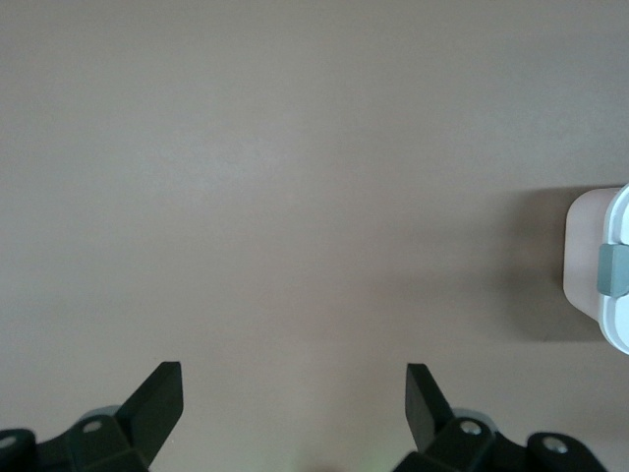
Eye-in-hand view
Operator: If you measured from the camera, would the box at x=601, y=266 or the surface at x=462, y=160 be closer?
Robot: the box at x=601, y=266
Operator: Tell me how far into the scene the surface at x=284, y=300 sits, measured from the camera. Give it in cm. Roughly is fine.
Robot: 66 cm
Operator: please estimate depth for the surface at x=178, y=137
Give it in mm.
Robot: 628 mm
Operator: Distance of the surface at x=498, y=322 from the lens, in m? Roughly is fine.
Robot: 0.64 m
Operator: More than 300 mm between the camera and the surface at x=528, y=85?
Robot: yes
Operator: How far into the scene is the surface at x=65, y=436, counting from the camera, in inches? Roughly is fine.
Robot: 4 in
